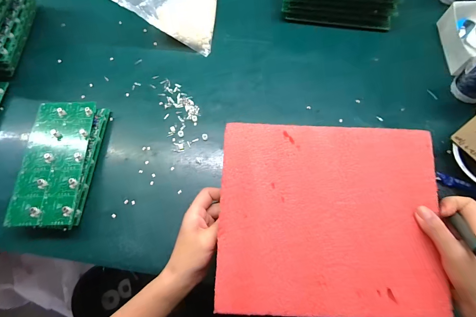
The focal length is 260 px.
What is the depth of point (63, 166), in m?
0.44
